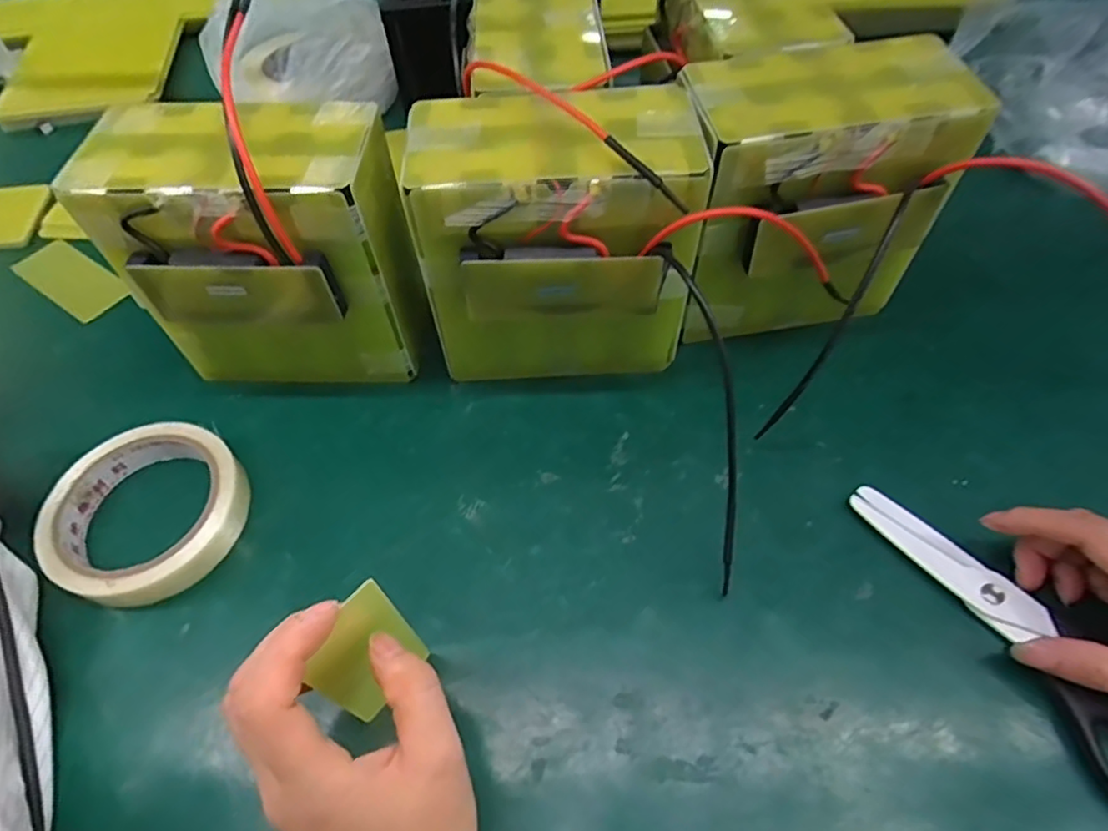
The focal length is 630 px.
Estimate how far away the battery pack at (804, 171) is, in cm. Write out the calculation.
Edges: (691, 102), (999, 102)
Actual span ~ 17.9 cm
Apparent span = 999 - 691 = 308 px
Depth = focal length * actual span / apparent span = 630 * 17.9 / 308 = 36.6 cm
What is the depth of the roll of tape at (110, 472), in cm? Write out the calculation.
Edges: (36, 517), (248, 517)
Actual span ~ 11.5 cm
Apparent span = 248 - 36 = 212 px
Depth = focal length * actual span / apparent span = 630 * 11.5 / 212 = 34.2 cm
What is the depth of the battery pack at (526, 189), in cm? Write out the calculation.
Edges: (399, 185), (711, 185)
Actual span ~ 17.3 cm
Apparent span = 711 - 399 = 312 px
Depth = focal length * actual span / apparent span = 630 * 17.3 / 312 = 34.9 cm
